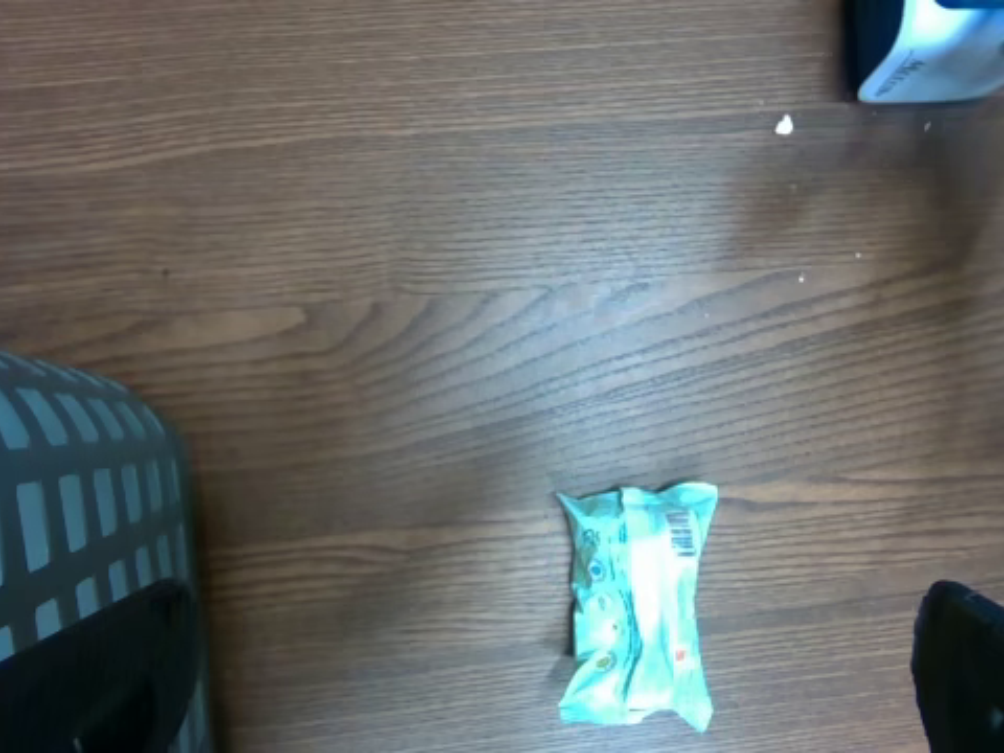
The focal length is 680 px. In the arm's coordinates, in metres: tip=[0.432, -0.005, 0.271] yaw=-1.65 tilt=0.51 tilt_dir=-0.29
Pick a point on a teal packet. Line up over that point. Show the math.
Teal packet: pixel (639, 530)
Going straight down, the gripper lands at: (485, 459)
Offset right in the picture ≈ 0.079 m
Offset up in the picture ≈ -0.035 m
Picture right, in the arm's axes = (cos(yaw), sin(yaw)) = (cos(-1.65), sin(-1.65)) = (-0.079, -0.997)
Picture up, in the arm's axes = (-sin(yaw), cos(yaw)) = (0.997, -0.079)
Move = offset right · picture right + offset up · picture up = 0.079 · (-0.079, -0.997) + (-0.035) · (0.997, -0.079) = (-0.041, -0.076) m
Goal = tip + move = (0.432, -0.005) + (-0.041, -0.076) = (0.391, -0.081) m
Length of the move = √((-0.041)² + (-0.076)²) = 0.086 m
Already lined up (within 0.02 m)? 0.086 ≥ 0.02, so no
